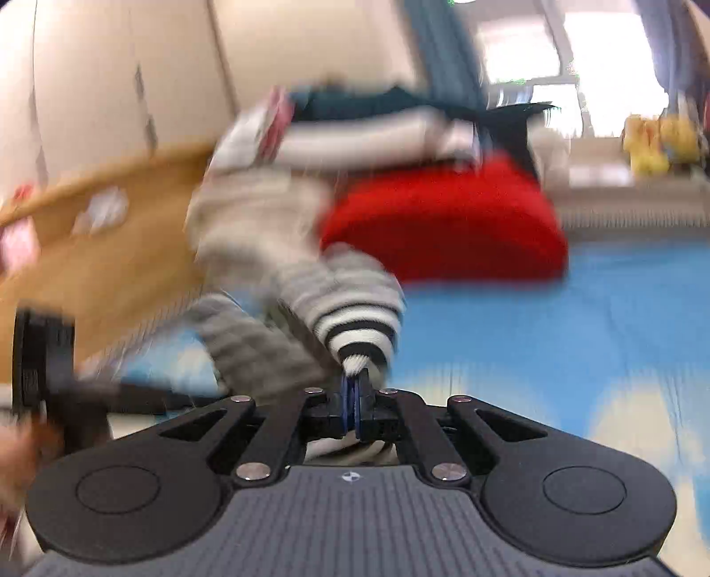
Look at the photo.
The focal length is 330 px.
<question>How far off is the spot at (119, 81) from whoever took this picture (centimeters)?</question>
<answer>Approximately 89.1 cm</answer>
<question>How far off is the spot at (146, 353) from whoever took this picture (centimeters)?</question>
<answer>Approximately 87.6 cm</answer>
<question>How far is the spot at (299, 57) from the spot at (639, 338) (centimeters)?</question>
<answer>Approximately 154.4 cm</answer>
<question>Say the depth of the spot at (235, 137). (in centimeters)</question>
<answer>Approximately 95.9 cm</answer>
